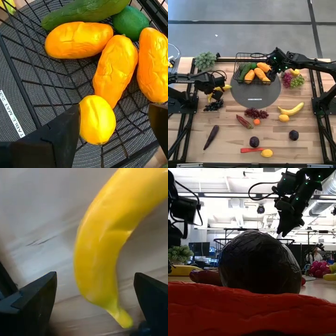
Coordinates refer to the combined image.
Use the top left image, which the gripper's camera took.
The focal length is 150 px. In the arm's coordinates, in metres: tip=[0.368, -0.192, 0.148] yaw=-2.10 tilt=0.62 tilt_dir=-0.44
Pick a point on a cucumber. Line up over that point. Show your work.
Cucumber: at (84, 11)
Where the gripper would land: (113, 116)
Offset right in the image ≈ -0.043 m
Offset up in the image ≈ 0.163 m
Image right, in the arm's axes = (cos(yaw), sin(yaw)) = (cos(-2.10), sin(-2.10)) = (-0.505, -0.863)
Image up, in the arm's axes = (-sin(yaw), cos(yaw)) = (0.863, -0.505)
Move = offset right * image right + offset up * image up = -0.043 * (-0.505, -0.863) + 0.163 * (0.863, -0.505) = (0.162, -0.045) m
Target = tip + move = (0.368, -0.192) + (0.162, -0.045) = (0.530, -0.237) m
Distance to move = sqrt(0.162^2 + (-0.045)^2) = 0.168 m
Lined up already (within 0.02 m)? 0.168 >= 0.02, so no
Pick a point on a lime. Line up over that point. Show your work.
Lime: at (130, 21)
Where the gripper would land: (113, 116)
Offset right in the image ≈ 0.030 m
Offset up in the image ≈ 0.149 m
Image right, in the arm's axes = (cos(yaw), sin(yaw)) = (cos(-2.10), sin(-2.10)) = (-0.505, -0.863)
Image up, in the arm's axes = (-sin(yaw), cos(yaw)) = (0.863, -0.505)
Move = offset right * image right + offset up * image up = 0.030 * (-0.505, -0.863) + 0.149 * (0.863, -0.505) = (0.113, -0.101) m
Target = tip + move = (0.368, -0.192) + (0.113, -0.101) = (0.481, -0.293) m
Distance to move = sqrt(0.113^2 + (-0.101)^2) = 0.152 m
Lined up already (within 0.02 m)? 0.152 >= 0.02, so no
